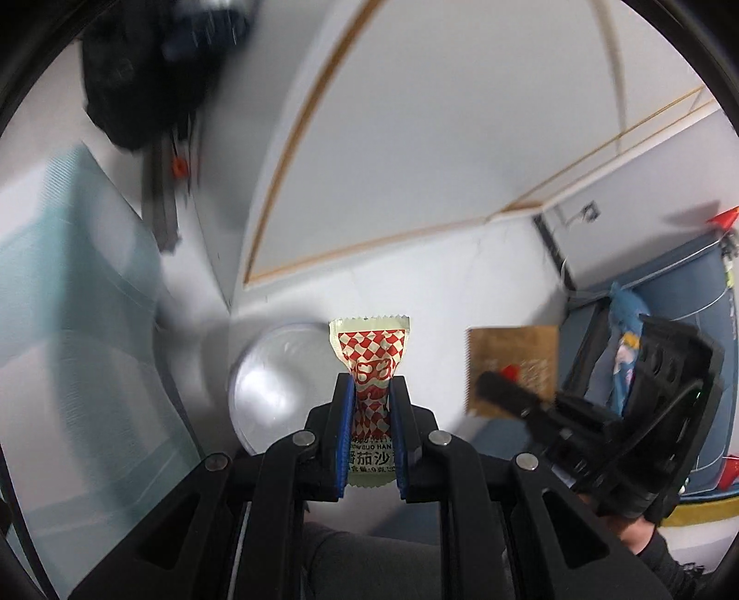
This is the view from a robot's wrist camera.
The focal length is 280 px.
I need to know: is the round white bin @ (273,383) nearer the camera than the spot at pixel (360,181) is?
=> No
Out of the spot at pixel (287,315) and the spot at pixel (264,83), which is closer in? Reply in plain English.
=> The spot at pixel (264,83) is closest.
Would the spot at pixel (452,399) be farther from the viewpoint than the spot at pixel (363,453)?
=> Yes
The round white bin @ (273,383) is how far from the spot at pixel (363,453)? Reply in plain English.
=> Estimated: 31 centimetres.
Camera-to-spot at pixel (517,190) range? Reply in plain English.
=> It's roughly 64 centimetres from the lens.
